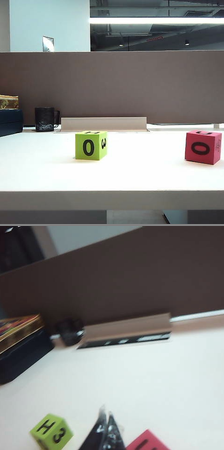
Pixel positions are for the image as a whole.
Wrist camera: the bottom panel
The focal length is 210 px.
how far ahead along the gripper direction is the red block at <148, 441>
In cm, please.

12.9 cm

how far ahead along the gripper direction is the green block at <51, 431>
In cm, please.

18.5 cm

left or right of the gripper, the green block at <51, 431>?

left

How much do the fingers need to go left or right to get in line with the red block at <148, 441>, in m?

right: 0.039 m

